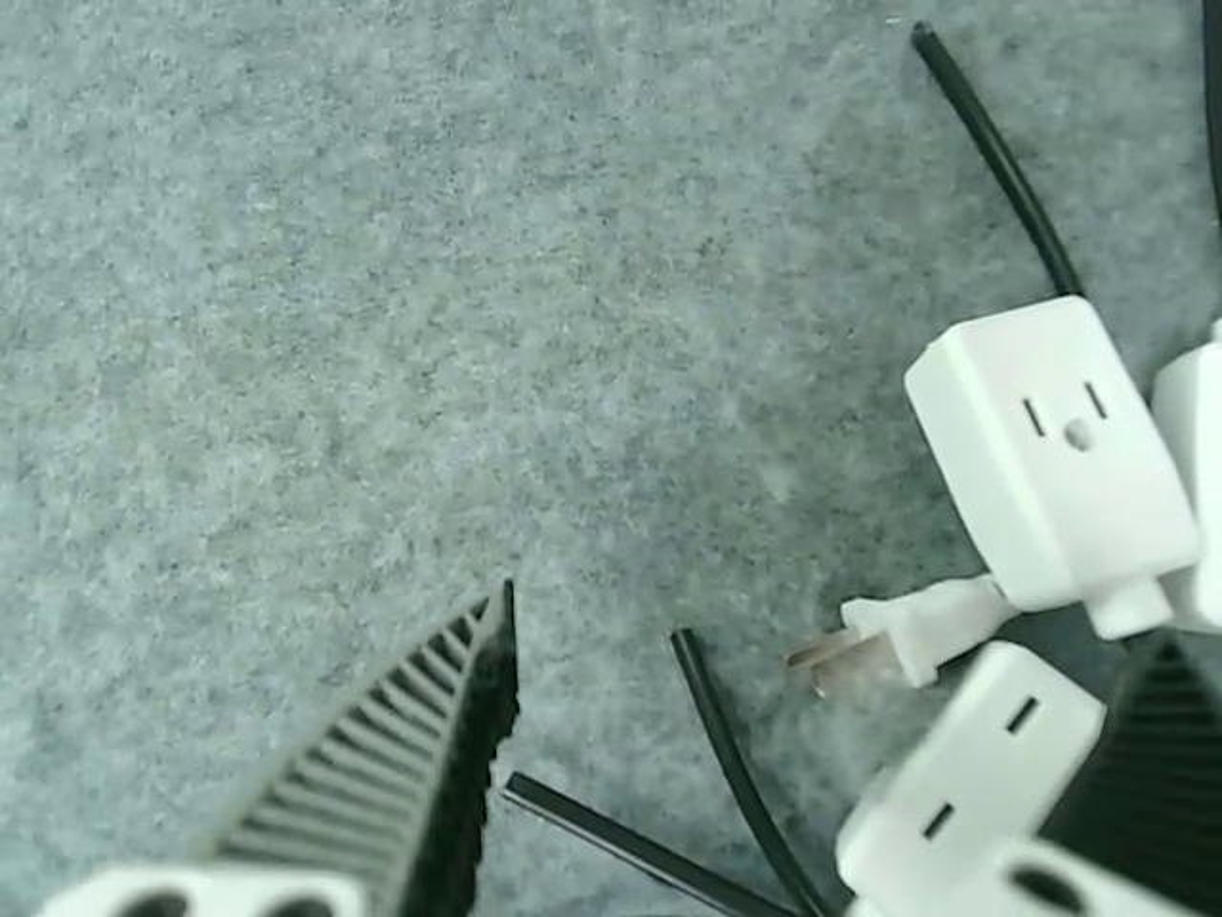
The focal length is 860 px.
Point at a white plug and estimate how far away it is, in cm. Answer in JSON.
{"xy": [919, 631], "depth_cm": 14.4}
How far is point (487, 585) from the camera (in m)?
0.174
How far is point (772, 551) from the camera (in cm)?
16.7
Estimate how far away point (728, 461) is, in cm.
17.2
